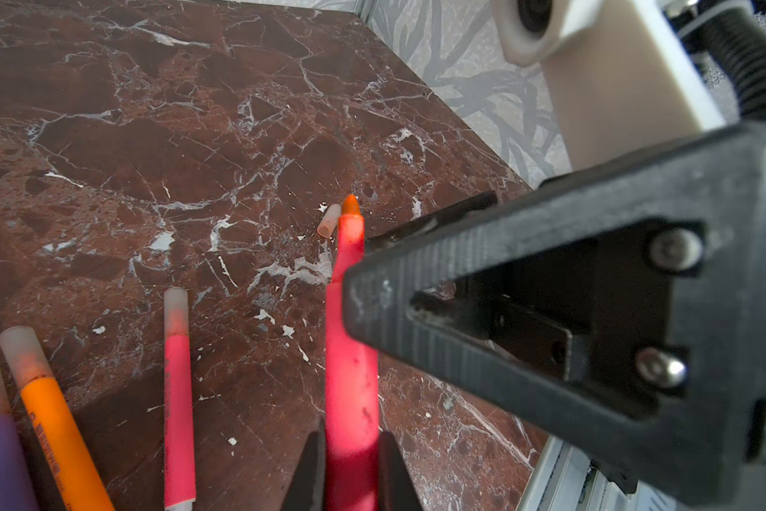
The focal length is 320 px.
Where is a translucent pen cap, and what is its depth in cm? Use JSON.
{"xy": [175, 295], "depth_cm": 23.3}
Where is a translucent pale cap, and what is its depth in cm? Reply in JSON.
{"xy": [18, 340], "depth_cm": 18.6}
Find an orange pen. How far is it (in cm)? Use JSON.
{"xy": [84, 493], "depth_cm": 16.4}
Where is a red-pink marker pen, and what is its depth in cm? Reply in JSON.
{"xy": [178, 372], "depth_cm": 20.9}
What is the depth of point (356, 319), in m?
0.07
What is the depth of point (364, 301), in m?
0.07
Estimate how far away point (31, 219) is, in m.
0.23
